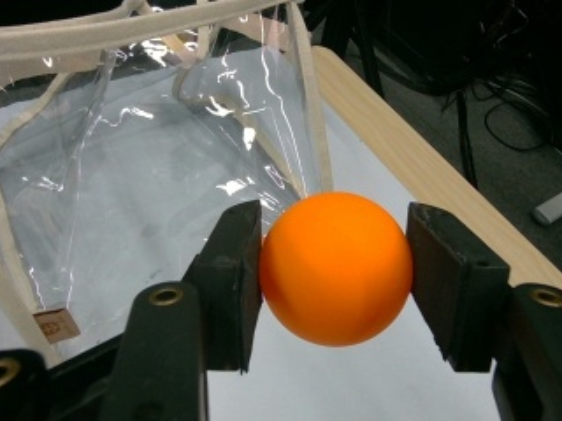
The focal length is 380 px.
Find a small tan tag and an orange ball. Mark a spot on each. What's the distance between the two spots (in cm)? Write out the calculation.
Small tan tag: pixel (57, 323), depth ≈ 24.0 cm
Orange ball: pixel (336, 258), depth ≈ 8.4 cm
Offset across the image ≈ 17.5 cm
Depth offset = 24.0 - 8.4 = 15.6 cm
Distance = √(offset across the image² + depth offset²) = √(17.5² + 15.6²) = 23.4 cm
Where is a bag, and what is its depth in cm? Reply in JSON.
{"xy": [127, 118], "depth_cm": 40.3}
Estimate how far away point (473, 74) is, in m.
1.618
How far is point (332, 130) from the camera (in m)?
0.450
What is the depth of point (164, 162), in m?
0.382
